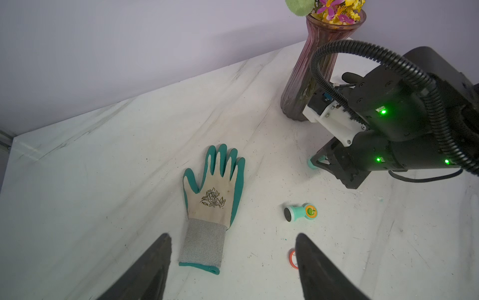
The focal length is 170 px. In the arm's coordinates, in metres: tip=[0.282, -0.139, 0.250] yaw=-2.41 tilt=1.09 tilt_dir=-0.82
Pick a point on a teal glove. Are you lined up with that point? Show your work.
Teal glove: at (215, 197)
Spot straight below the gripper: (240, 265)
Gap right in the image ≈ -0.047 m
Gap up in the image ≈ 0.105 m
Image right, in the arm's axes = (cos(yaw), sin(yaw)) = (cos(-2.41), sin(-2.41)) = (-0.744, -0.668)
Image up, in the arm's axes = (-sin(yaw), cos(yaw)) = (0.668, -0.744)
Move = gap right × image right + gap up × image up = -0.047 × (-0.744, -0.668) + 0.105 × (0.668, -0.744) = (0.105, -0.047) m
New position = tip + move = (0.282, -0.139) + (0.105, -0.047) = (0.387, -0.186) m
Length of the move = √(0.105² + (-0.047)²) = 0.115 m
Lined up (within 0.02 m)? 0.115 ≥ 0.02, so no
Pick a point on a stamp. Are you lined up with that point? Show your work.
Stamp: at (300, 213)
Spot straight below the gripper: (240, 265)
Gap right in the image ≈ 0.116 m
Gap up in the image ≈ 0.076 m
Image right, in the arm's axes = (cos(yaw), sin(yaw)) = (cos(-2.41), sin(-2.41)) = (-0.744, -0.668)
Image up, in the arm's axes = (-sin(yaw), cos(yaw)) = (0.668, -0.744)
Move = gap right × image right + gap up × image up = 0.116 × (-0.744, -0.668) + 0.076 × (0.668, -0.744) = (-0.036, -0.134) m
New position = tip + move = (0.282, -0.139) + (-0.036, -0.134) = (0.246, -0.273) m
Length of the move = √((-0.036)² + (-0.134)²) = 0.139 m
Lined up (within 0.02 m)? 0.139 ≥ 0.02, so no
